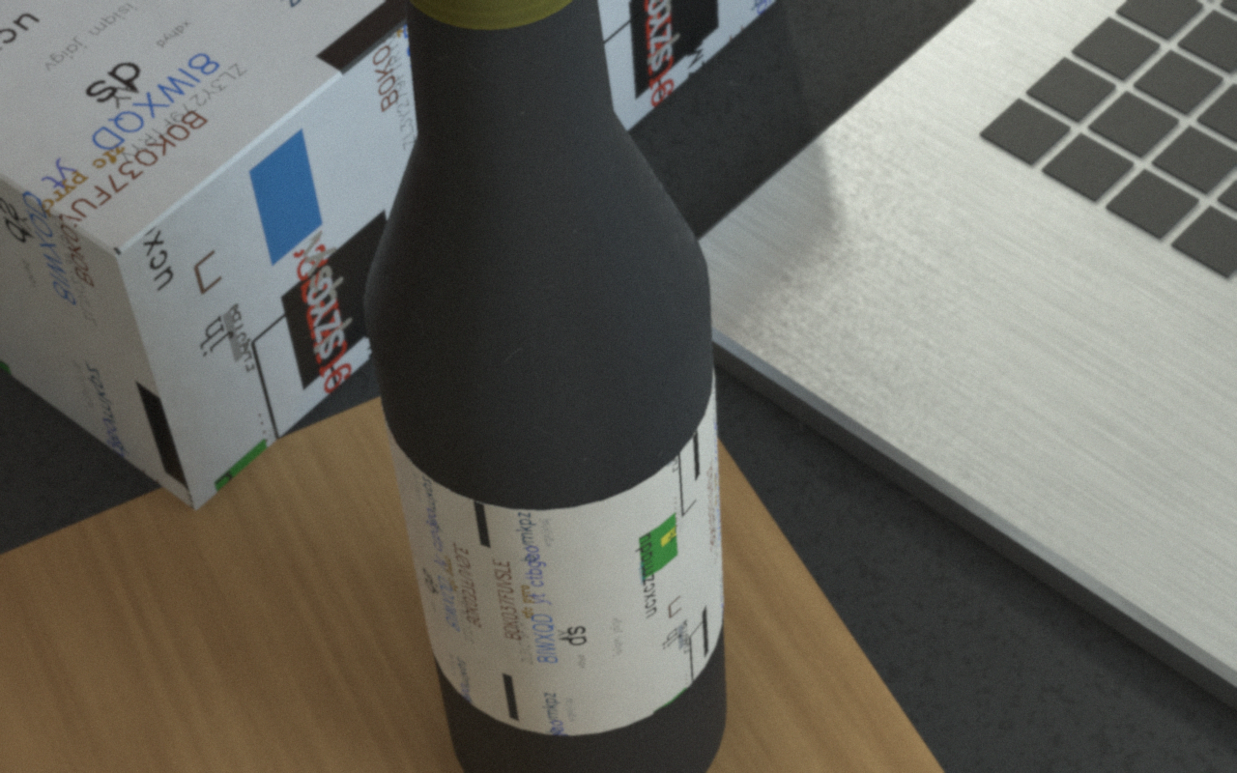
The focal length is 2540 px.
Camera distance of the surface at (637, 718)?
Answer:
Roughly 49.6cm from the viewpoint.
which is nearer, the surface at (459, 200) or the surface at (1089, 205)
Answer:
the surface at (459, 200)
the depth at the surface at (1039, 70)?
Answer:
It's 64.2cm away.
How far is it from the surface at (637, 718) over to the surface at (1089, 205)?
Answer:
roughly 19.4cm
